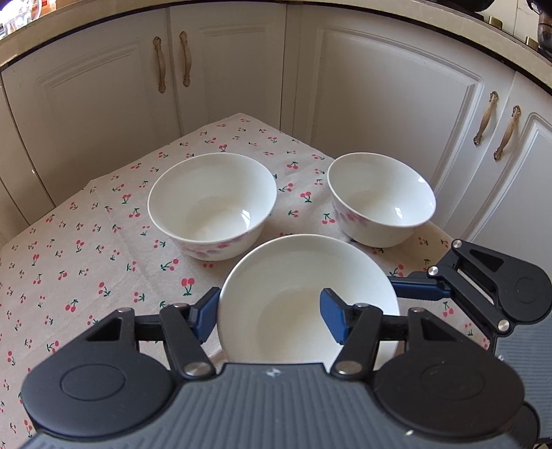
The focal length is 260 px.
Looking through the camera, the point at x=475, y=163 is about forty-five centimetres away.
Seen from the camera, the point at x=214, y=88 lies at a depth of fifty-nine centimetres.
Comparing the point at x=380, y=210 with the point at x=365, y=115, the object at greater depth is the point at x=365, y=115.
Weighing the point at x=399, y=186 against the point at x=341, y=87 for camera distance, the nearer is the point at x=399, y=186.
The point at x=150, y=346 appears at a camera distance of seventeen centimetres.
The segment joining the point at x=150, y=346 and the point at x=365, y=115 has a length of seventy centimetres.
